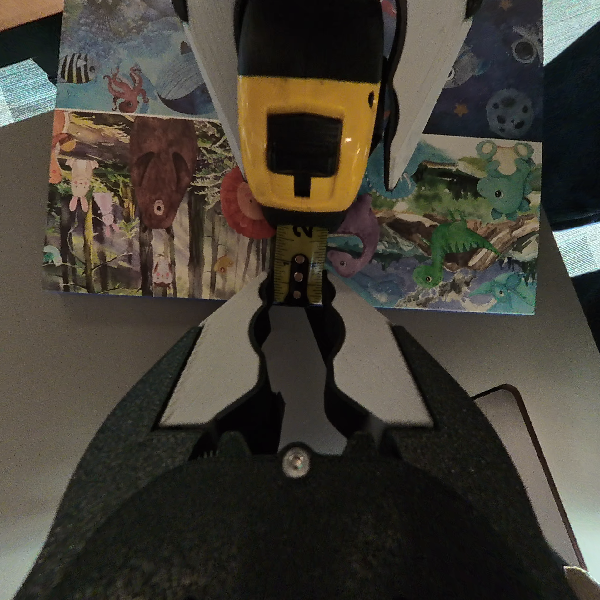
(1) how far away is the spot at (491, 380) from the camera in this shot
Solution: 6.5 in
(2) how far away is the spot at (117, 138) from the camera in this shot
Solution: 6.0 in
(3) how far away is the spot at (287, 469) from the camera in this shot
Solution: 2.0 in
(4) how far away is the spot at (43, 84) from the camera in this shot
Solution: 36.3 in
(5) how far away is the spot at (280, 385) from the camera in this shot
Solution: 6.5 in
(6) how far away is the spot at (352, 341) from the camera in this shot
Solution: 3.4 in
